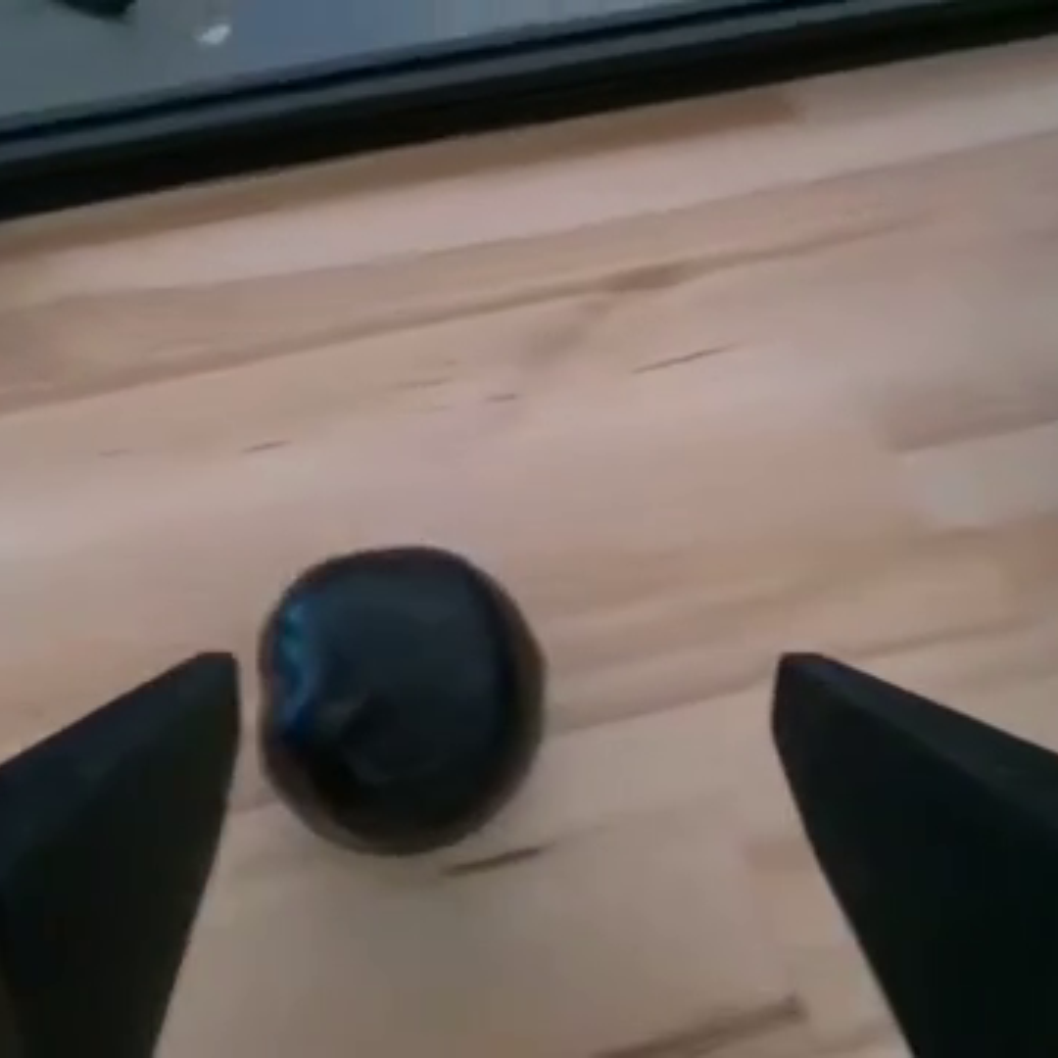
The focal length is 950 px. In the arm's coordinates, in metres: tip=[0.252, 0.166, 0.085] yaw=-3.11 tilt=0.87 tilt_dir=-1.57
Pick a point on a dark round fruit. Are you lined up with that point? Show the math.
Dark round fruit: at (398, 700)
Going straight down, the gripper lands at: (475, 837)
Gap right in the picture ≈ -0.013 m
Gap up in the picture ≈ 0.019 m
Picture right, in the arm's axes = (cos(yaw), sin(yaw)) = (cos(-3.11), sin(-3.11)) = (-1.000, -0.032)
Picture up, in the arm's axes = (-sin(yaw), cos(yaw)) = (0.032, -1.000)
Move = gap right × picture right + gap up × picture up = -0.013 × (-1.000, -0.032) + 0.019 × (0.032, -1.000) = (0.014, -0.019) m
New position = tip + move = (0.252, 0.166) + (0.014, -0.019) = (0.266, 0.147) m
Distance to move = √(0.014² + (-0.019)²) = 0.024 m
Lined up (within 0.02 m)? 0.024 ≥ 0.02, so no
